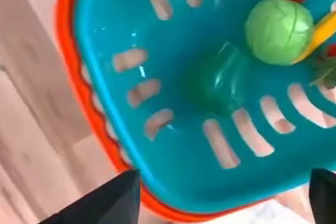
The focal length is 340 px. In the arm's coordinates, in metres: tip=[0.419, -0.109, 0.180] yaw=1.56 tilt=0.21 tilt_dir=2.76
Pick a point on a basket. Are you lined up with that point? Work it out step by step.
Basket: at (170, 41)
Spot straight below the gripper: (192, 111)
Gap right in the image ≈ -0.019 m
Gap up in the image ≈ 0.057 m
Image right, in the arm's axes = (cos(yaw), sin(yaw)) = (cos(1.56), sin(1.56)) = (0.011, 1.000)
Image up, in the arm's axes = (-sin(yaw), cos(yaw)) = (-1.000, 0.011)
Move = gap right × image right + gap up × image up = -0.019 × (0.011, 1.000) + 0.057 × (-1.000, 0.011) = (-0.057, -0.018) m
New position = tip + move = (0.419, -0.109) + (-0.057, -0.018) = (0.362, -0.127) m
Length of the move = √((-0.057)² + (-0.018)²) = 0.060 m
Lined up (within 0.02 m)? 0.060 ≥ 0.02, so no
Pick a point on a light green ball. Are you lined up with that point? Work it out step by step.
Light green ball: at (279, 28)
Spot straight below the gripper: (192, 111)
Gap right in the image ≈ 0.059 m
Gap up in the image ≈ 0.064 m
Image right, in the arm's axes = (cos(yaw), sin(yaw)) = (cos(1.56), sin(1.56)) = (0.011, 1.000)
Image up, in the arm's axes = (-sin(yaw), cos(yaw)) = (-1.000, 0.011)
Move = gap right × image right + gap up × image up = 0.059 × (0.011, 1.000) + 0.064 × (-1.000, 0.011) = (-0.063, 0.060) m
New position = tip + move = (0.419, -0.109) + (-0.063, 0.060) = (0.356, -0.049) m
Length of the move = √((-0.063)² + 0.060²) = 0.087 m
Lined up (within 0.02 m)? 0.087 ≥ 0.02, so no
